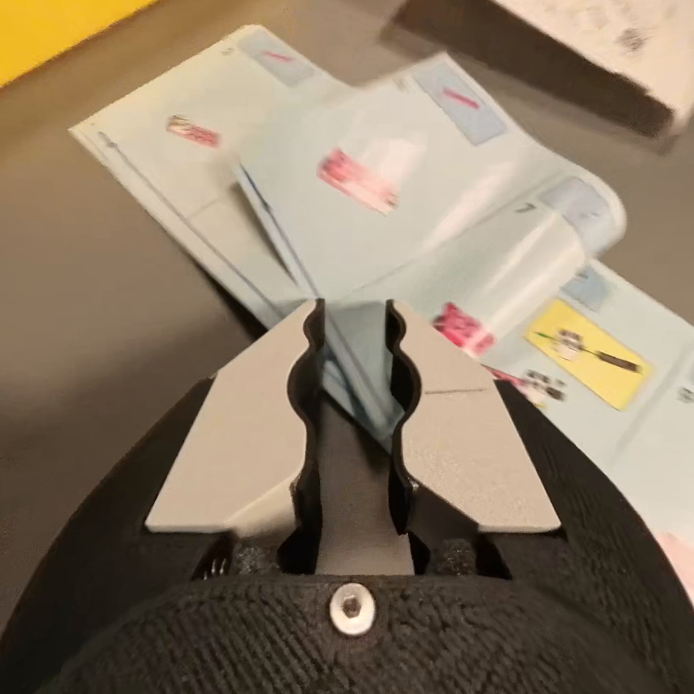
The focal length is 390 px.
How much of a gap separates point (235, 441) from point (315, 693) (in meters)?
0.045

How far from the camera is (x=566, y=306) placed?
16.4 centimetres

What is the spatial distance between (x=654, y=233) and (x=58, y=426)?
0.269 meters

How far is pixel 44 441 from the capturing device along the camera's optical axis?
6.12 inches

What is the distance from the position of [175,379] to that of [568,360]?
0.525 ft

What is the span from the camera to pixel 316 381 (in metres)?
0.157

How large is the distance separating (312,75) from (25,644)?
0.841 ft

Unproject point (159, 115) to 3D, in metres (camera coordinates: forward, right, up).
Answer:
(0.213, -0.102, 0.128)

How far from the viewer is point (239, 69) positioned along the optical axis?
223 millimetres

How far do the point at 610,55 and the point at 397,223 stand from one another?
0.137m

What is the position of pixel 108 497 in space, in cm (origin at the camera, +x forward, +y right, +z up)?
(7.0, -4.2, -2.6)

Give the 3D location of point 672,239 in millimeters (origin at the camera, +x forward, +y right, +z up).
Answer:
(174, 150, 50)

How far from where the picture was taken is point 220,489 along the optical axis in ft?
0.232

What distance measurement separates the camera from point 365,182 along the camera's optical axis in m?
0.178

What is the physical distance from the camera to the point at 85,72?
0.743 feet

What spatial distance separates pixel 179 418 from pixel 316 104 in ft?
0.638

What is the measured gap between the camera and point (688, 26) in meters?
0.193

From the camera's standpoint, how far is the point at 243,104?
213 millimetres
